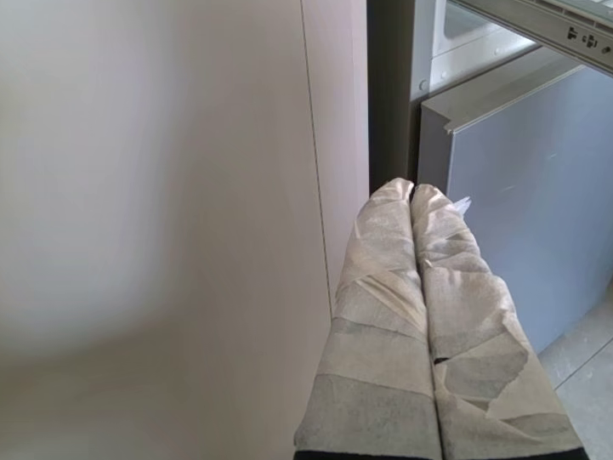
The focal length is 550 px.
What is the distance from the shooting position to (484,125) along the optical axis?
544 mm

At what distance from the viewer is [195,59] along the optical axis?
16.52 inches

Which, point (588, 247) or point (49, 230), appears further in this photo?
point (588, 247)

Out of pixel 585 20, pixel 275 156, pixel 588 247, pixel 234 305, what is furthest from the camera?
pixel 588 247

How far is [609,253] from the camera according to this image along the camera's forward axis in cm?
106.2

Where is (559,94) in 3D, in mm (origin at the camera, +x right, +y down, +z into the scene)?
(278, -149, 594)

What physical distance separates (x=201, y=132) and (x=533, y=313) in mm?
749

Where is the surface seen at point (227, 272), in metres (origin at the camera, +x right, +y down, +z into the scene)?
(-0.079, 0.042, 0.578)

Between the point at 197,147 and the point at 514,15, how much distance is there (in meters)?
0.308

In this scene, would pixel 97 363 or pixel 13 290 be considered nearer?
pixel 13 290

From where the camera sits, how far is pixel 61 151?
405 mm

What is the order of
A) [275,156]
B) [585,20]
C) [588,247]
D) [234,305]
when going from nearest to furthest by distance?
[585,20] < [275,156] < [234,305] < [588,247]

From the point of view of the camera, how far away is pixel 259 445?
0.838 m

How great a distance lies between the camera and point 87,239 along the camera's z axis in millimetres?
460

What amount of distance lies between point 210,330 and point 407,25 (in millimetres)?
371

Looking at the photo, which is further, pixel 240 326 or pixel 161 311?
pixel 240 326

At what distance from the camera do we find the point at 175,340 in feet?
1.949

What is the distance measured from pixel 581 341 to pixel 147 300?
104.6cm

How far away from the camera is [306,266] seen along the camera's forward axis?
2.134ft

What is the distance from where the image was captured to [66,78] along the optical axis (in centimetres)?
37.6

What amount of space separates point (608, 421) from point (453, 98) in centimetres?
88.4

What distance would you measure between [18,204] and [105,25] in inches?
5.51

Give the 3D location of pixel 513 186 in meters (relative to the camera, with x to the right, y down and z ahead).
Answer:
(0.247, -0.052, 0.651)
